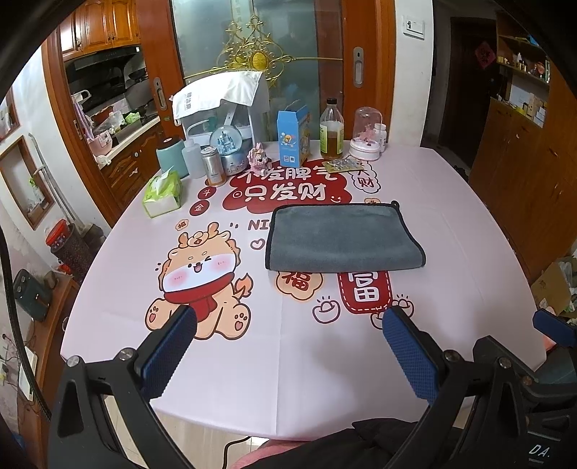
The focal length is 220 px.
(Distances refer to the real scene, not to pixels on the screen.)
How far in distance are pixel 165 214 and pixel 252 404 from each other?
520mm

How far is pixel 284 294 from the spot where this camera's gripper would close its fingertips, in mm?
245

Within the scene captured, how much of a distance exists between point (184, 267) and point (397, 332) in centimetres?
42.6

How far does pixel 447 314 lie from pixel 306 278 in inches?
10.77

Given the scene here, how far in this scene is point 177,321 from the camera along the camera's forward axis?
9.1 cm

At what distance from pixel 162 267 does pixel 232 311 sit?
204 mm

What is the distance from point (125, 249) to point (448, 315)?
745mm

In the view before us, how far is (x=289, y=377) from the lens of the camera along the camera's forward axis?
277 mm

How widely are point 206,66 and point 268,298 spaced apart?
855mm

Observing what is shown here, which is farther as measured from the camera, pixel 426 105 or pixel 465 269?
pixel 426 105

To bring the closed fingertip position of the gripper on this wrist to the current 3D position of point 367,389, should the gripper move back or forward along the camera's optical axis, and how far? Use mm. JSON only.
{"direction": "forward", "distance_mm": 122}

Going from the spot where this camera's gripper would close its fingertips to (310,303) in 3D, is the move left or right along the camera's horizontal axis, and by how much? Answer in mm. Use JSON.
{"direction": "right", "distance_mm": 39}

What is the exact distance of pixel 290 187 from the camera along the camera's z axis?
22.82 inches

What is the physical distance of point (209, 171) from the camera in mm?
574

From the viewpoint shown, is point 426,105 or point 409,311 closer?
point 409,311

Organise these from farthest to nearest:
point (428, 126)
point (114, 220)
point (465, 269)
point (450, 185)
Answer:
point (428, 126) > point (114, 220) > point (450, 185) > point (465, 269)

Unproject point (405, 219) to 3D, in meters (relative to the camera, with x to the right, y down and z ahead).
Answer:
(0.279, -0.059, 0.469)

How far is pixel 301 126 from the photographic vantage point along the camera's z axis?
0.567m

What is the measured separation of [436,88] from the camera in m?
2.035

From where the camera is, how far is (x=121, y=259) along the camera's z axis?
45.2 centimetres

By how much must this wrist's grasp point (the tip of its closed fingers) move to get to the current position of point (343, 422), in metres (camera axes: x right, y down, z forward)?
(0.077, 0.209, 0.093)

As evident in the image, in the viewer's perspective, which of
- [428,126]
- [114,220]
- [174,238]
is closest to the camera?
[174,238]

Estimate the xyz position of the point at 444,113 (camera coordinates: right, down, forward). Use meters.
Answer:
(2.312, -1.930, 2.211)

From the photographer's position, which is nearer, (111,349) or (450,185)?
(111,349)

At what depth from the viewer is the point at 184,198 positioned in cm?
59.2

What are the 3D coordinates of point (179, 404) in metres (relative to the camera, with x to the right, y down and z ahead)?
(-0.166, 0.247, 0.245)

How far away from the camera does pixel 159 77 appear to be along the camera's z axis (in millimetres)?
597
